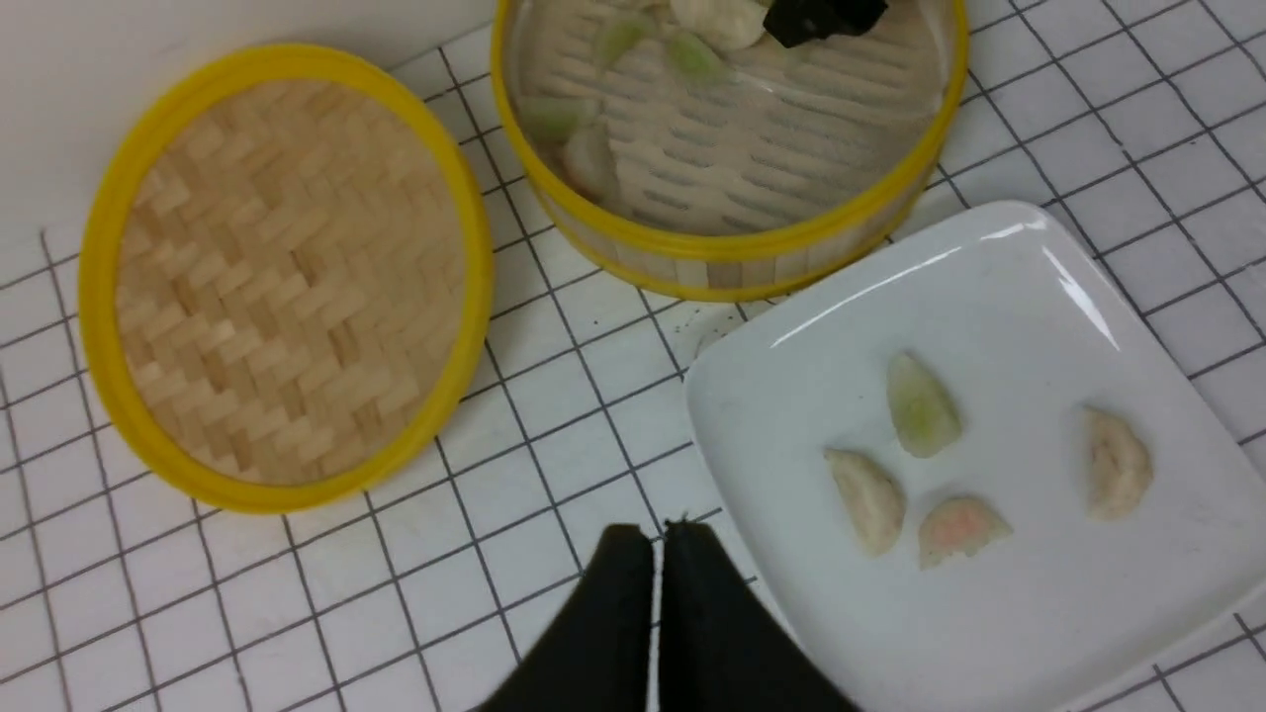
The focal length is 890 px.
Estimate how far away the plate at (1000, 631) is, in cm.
45.1
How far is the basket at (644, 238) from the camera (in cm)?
45.5
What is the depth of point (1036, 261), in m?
0.481
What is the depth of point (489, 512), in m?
0.491
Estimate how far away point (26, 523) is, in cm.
52.0
